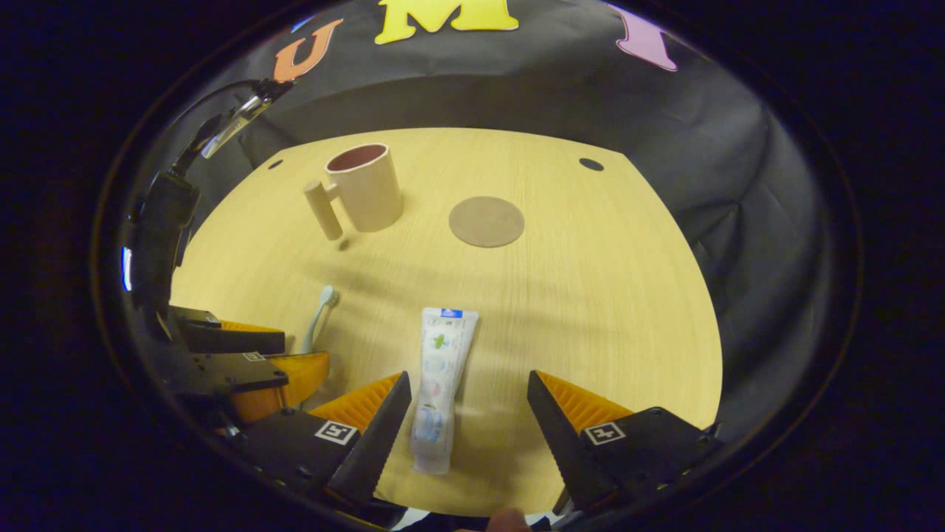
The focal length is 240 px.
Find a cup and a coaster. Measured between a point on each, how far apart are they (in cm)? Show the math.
Cup: pixel (363, 188), depth ≈ 22.5 cm
Coaster: pixel (486, 221), depth ≈ 29.2 cm
Offset across the image ≈ 14.0 cm
Depth offset = 29.2 - 22.5 = 6.7 cm
Distance = √(offset across the image² + depth offset²) = √(14.0² + 6.7²) = 15.5 cm
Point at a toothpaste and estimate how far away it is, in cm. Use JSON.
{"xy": [440, 384], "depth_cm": 16.3}
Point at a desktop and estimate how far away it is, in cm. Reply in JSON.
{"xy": [605, 295], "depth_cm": 23.0}
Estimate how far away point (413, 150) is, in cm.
41.6
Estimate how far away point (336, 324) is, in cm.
21.0
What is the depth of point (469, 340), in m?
0.194
